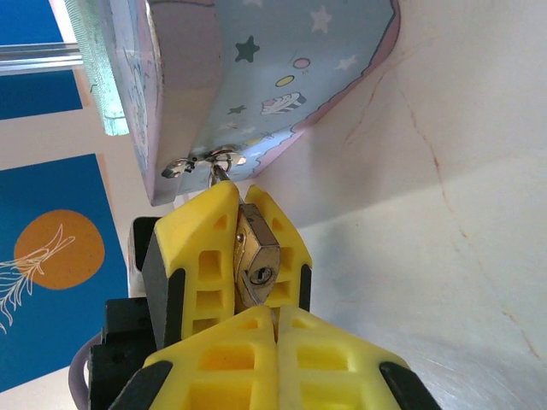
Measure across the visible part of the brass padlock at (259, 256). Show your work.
True span ≈ 1.7 cm
Endpoints: (234, 255), (280, 257)
Apparent span = √((280 − 234)² + (257 − 255)²) = 46 px
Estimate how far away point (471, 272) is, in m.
0.10
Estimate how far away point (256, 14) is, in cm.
7.8
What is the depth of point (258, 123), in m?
0.13
